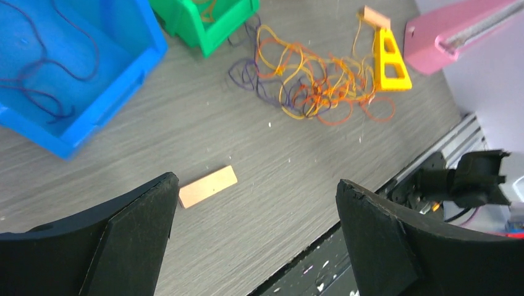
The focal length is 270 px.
Is the gripper to the left or right of the blue bin at pixel (118,24) in the image?
Answer:
right
Quick one: left or right to line the gripper up with the wooden block at pixel (217,181)?
Answer:
left
